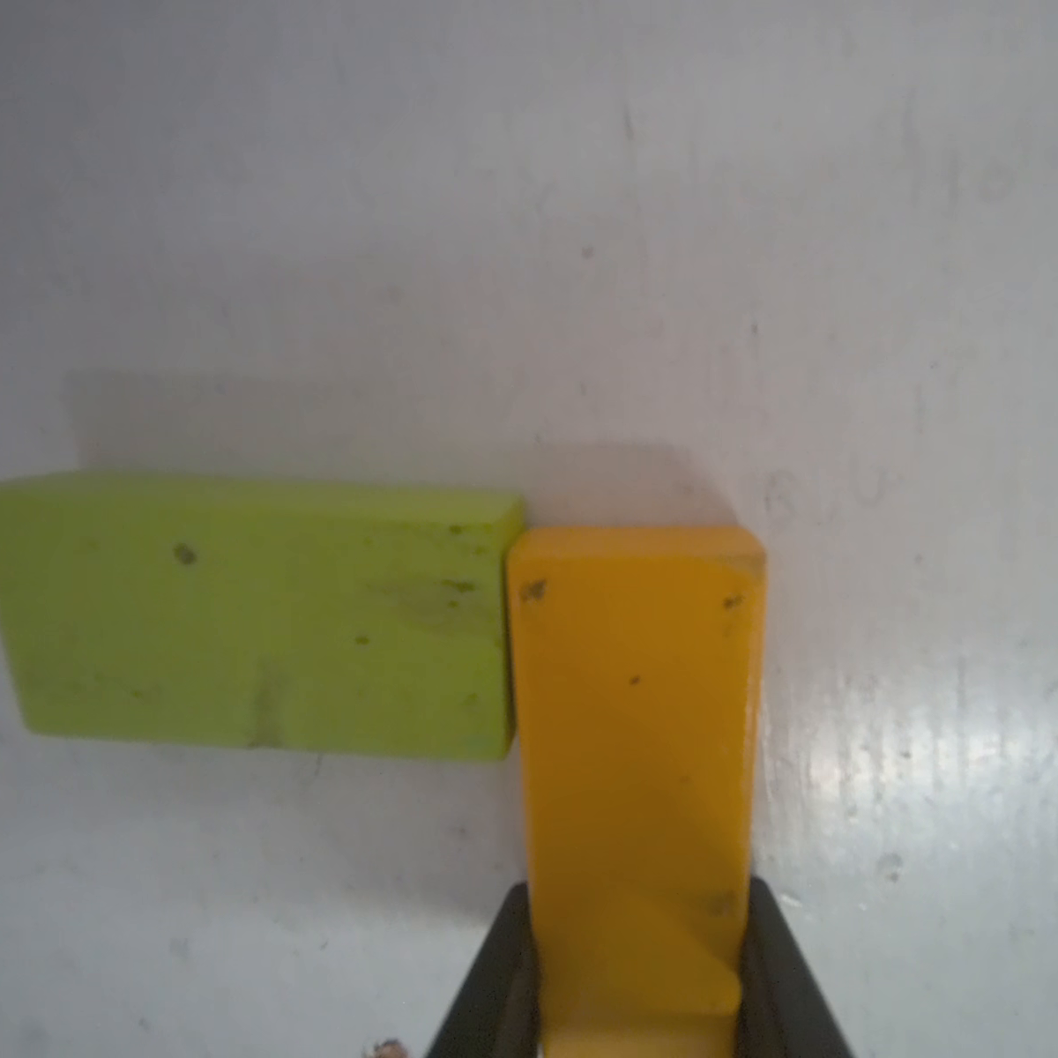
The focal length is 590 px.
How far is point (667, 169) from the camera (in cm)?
6.6
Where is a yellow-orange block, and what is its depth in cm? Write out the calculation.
Pixel: (637, 607)
Endpoints: (525, 792), (751, 792)
Size in pixels = 751 − 525 = 226 px
Actual size ≈ 2.7 cm
Depth = focal length × actual size ÷ size in pixels = 590 × 2.7 ÷ 226 = 7.0 cm
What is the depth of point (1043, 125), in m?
0.063
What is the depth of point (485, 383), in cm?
7.3
